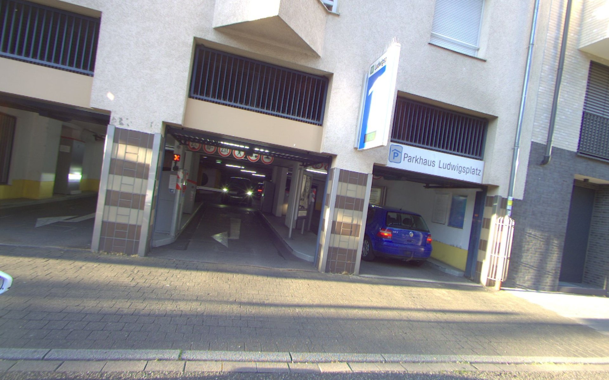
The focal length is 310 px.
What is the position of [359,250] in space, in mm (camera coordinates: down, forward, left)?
(1022, 6332, -1093)

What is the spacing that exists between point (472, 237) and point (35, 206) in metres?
11.6

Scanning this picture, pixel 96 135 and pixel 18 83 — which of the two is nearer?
pixel 18 83

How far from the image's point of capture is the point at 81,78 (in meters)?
5.15

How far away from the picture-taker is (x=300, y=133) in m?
6.10

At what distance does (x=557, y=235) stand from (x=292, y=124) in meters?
6.99

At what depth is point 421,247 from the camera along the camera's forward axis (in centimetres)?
765

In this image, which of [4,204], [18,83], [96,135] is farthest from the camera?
[96,135]

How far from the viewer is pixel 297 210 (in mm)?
8812

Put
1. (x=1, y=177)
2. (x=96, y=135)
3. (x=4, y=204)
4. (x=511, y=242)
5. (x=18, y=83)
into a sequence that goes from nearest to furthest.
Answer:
(x=18, y=83) → (x=511, y=242) → (x=4, y=204) → (x=1, y=177) → (x=96, y=135)

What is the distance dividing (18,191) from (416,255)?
35.4 feet

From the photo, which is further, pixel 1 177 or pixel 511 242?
pixel 1 177

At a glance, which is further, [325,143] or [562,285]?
[562,285]

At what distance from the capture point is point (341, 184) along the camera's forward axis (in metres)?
6.16

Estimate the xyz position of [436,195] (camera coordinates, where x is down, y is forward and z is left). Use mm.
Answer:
(-90, 9628, -4009)

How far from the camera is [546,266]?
7621mm

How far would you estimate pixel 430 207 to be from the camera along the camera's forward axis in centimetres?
988

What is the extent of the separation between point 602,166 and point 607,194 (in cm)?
110

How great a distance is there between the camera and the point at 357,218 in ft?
20.6

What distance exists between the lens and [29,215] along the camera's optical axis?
24.1 ft

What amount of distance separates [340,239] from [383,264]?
2365mm

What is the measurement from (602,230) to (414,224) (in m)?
5.33

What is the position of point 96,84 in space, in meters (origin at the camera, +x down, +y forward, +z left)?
(-1.78, 5.07, 3.39)
